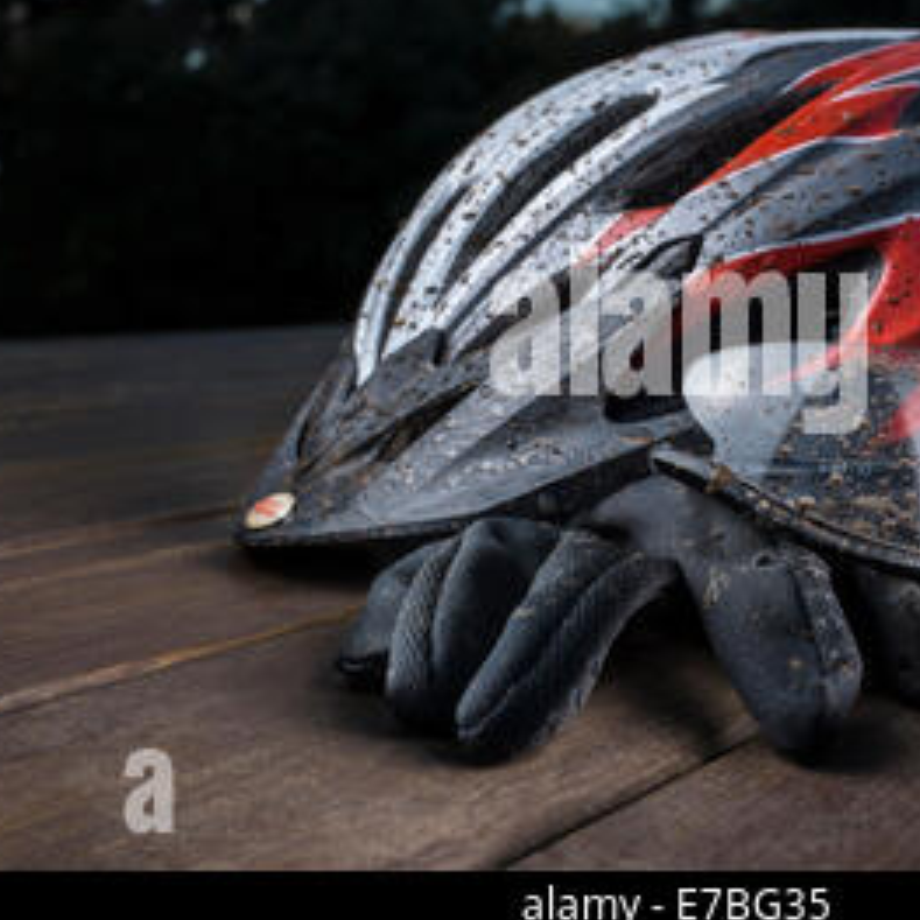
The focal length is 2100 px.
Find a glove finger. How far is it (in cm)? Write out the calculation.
Position in the image: (557, 641)
Endpoints: (477, 750), (627, 550)
Apparent span = sqrt((627 - 477)^2 + (750 - 550)^2) = 250 px
Real span: about 5.5 cm
Depth = focal length * real span / apparent span = 2100 * 5.5 / 250 = 46.2 cm
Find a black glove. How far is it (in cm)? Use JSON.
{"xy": [753, 603], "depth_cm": 47.1}
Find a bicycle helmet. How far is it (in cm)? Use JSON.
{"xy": [771, 201], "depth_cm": 62.2}
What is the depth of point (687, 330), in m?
0.610
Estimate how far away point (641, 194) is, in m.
0.652
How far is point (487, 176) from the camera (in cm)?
68.3
